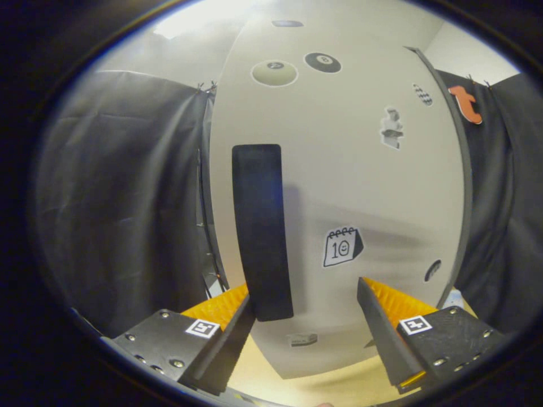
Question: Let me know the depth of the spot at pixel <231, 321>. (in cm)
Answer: 8.4 centimetres.

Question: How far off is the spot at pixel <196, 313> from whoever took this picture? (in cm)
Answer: 8.9 centimetres.

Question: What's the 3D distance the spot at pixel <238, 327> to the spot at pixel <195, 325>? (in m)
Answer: 0.027 metres.

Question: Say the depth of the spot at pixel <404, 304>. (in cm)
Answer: 7.7 centimetres.

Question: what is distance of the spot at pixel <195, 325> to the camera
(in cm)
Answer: 7.1 centimetres.

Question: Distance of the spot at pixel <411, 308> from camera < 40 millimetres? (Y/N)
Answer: N.

